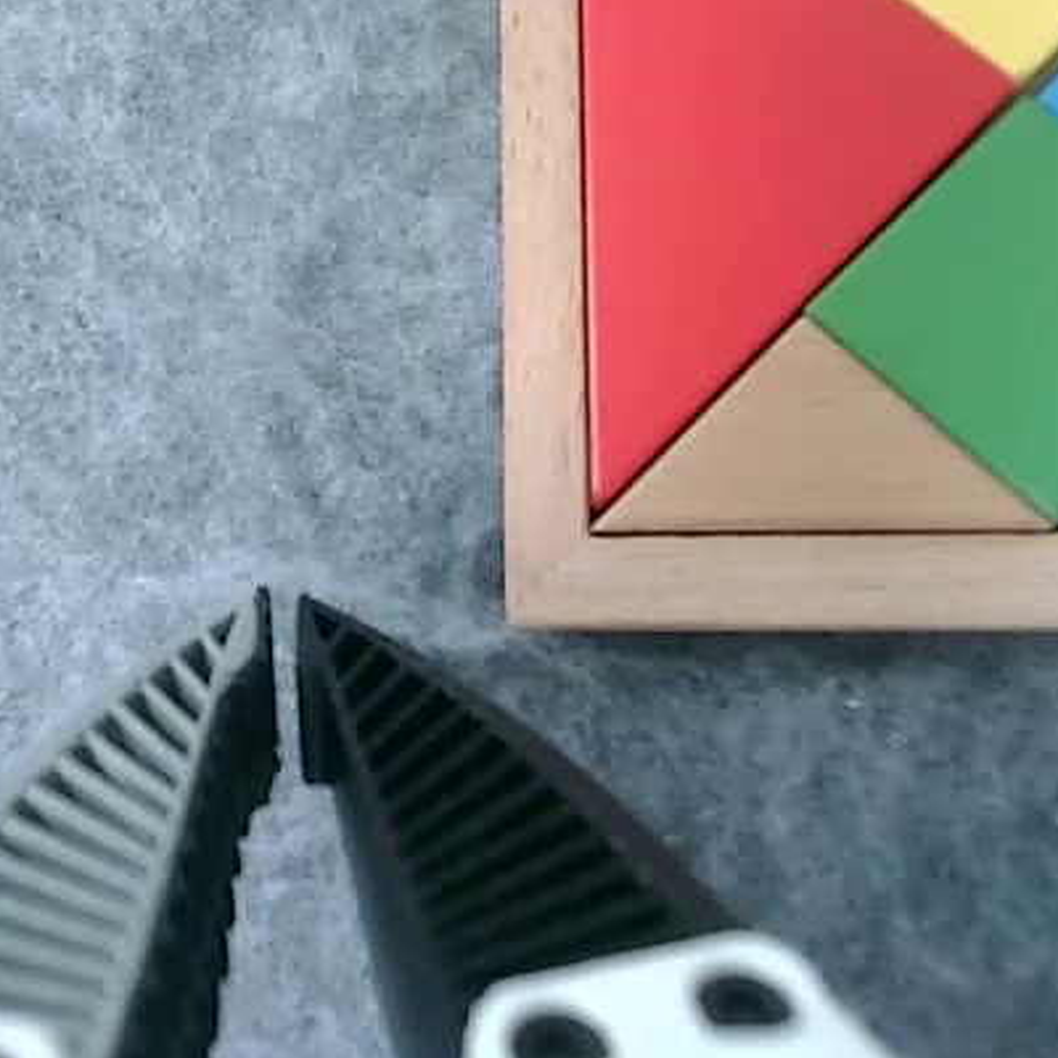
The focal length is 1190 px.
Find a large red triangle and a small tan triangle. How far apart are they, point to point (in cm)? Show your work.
Large red triangle: pixel (773, 99), depth ≈ 14.1 cm
Small tan triangle: pixel (808, 448), depth ≈ 13.3 cm
Offset in the image plane ≈ 4.1 cm
Depth offset = 14.1 − 13.3 = 0.8 cm
Straight-line distance = √(offset in the image plane² + depth offset²) = √(4.1² + 0.8²) = 4.2 cm
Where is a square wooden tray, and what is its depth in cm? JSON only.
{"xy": [585, 580], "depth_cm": 13.5}
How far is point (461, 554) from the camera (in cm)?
14.8
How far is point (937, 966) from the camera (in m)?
0.129
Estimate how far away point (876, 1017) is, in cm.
12.9
